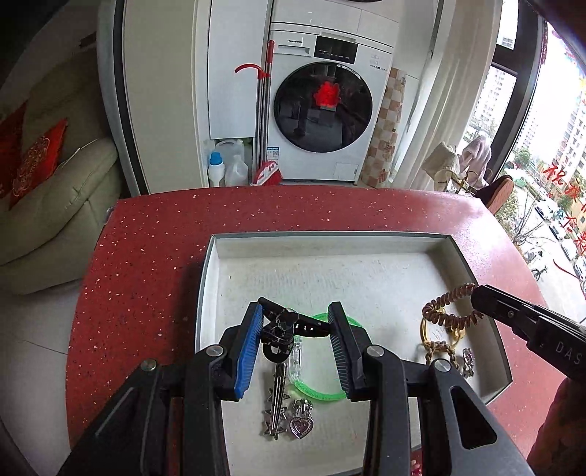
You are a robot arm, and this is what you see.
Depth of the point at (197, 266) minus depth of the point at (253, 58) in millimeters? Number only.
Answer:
-490
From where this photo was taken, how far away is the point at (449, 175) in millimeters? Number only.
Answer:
682
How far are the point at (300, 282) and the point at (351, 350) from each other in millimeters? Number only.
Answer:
142
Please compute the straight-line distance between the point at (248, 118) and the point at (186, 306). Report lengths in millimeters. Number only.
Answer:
1040
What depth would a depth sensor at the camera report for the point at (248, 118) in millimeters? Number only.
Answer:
954
